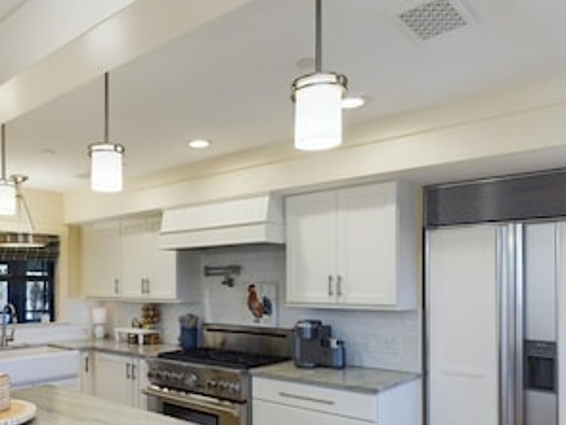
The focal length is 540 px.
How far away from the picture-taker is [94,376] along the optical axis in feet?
15.0

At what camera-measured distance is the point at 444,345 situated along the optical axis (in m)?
3.50

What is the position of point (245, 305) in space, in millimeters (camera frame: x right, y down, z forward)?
(-332, 777, 4402)

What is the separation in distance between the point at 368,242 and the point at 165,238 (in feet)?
5.30

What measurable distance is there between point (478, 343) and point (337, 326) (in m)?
0.93

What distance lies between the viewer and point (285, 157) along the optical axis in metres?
3.61

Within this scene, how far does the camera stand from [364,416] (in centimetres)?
315

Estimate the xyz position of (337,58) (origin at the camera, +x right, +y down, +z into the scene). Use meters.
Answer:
(0.19, -0.60, 2.30)

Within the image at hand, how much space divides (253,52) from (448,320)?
2142mm

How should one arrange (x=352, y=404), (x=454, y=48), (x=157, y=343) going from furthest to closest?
(x=157, y=343) → (x=352, y=404) → (x=454, y=48)

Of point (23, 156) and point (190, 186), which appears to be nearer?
point (23, 156)

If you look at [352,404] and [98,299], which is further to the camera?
[98,299]

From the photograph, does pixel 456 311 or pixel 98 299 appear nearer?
pixel 456 311

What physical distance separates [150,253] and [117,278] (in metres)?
0.49

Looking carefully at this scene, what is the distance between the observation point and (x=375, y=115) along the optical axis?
3102 millimetres

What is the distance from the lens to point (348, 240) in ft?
11.8

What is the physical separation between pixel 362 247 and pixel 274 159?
804mm

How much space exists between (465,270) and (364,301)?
601mm

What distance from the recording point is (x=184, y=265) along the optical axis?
180 inches

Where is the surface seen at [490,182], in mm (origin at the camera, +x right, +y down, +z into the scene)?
(1135, -147, 3420)

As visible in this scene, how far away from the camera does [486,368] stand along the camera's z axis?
3342mm

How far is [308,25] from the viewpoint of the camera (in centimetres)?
200

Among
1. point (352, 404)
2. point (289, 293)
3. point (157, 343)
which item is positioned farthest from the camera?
point (157, 343)
